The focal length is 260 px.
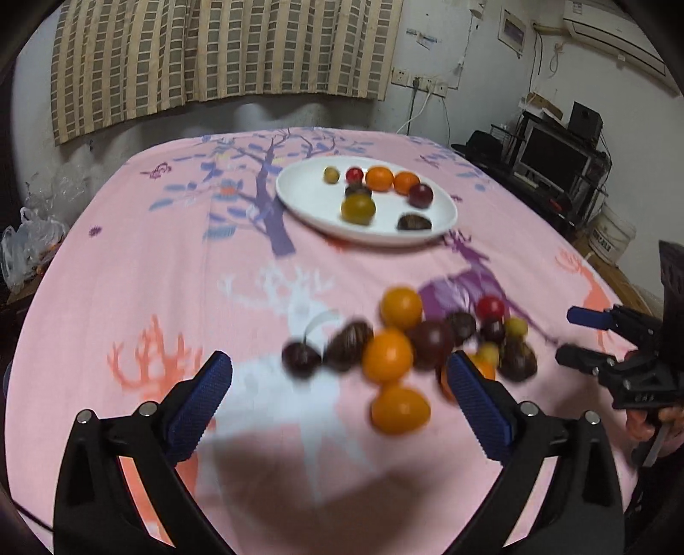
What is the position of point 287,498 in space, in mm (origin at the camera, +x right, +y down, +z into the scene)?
(-30, 129, 114)

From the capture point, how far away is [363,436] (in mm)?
150

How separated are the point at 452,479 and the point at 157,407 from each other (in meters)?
0.178

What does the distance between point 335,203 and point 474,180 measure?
0.382m

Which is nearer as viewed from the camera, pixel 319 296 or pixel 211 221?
pixel 319 296

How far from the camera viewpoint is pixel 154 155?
43.8cm

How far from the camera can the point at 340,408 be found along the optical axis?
164 millimetres

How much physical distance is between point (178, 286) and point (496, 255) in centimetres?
39.3

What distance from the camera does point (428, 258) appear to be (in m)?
0.292

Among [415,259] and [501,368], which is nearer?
[501,368]

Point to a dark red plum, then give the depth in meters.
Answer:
[420,195], 0.361 meters

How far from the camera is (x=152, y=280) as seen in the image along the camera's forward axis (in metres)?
0.213

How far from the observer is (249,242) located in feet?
0.906

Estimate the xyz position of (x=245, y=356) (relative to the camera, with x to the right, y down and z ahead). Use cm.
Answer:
(-7.0, 5.7, 18.3)

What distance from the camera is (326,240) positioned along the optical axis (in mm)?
286

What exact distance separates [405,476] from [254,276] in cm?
21.1

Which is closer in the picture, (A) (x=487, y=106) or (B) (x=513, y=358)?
(B) (x=513, y=358)

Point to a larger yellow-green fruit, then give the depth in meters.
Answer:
(358, 209), 0.294 meters

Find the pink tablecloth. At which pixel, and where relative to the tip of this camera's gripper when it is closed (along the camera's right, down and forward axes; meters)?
[171,265], offset (-0.172, -0.051, 0.102)

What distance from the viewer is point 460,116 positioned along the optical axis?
113.6cm
